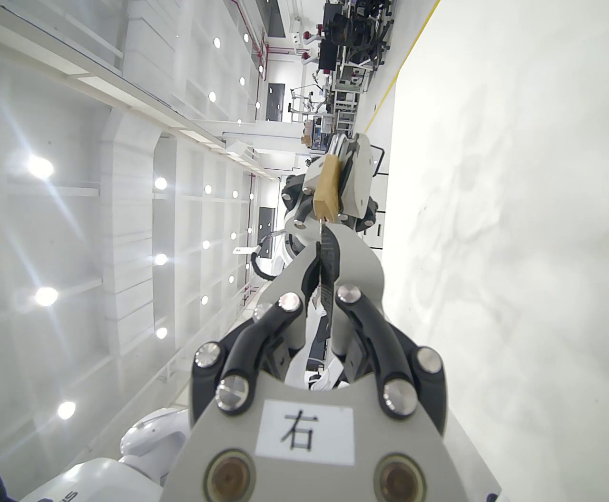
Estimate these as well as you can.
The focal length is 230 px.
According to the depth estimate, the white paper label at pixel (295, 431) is 5 cm from the camera.
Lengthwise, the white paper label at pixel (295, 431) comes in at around 2 cm.
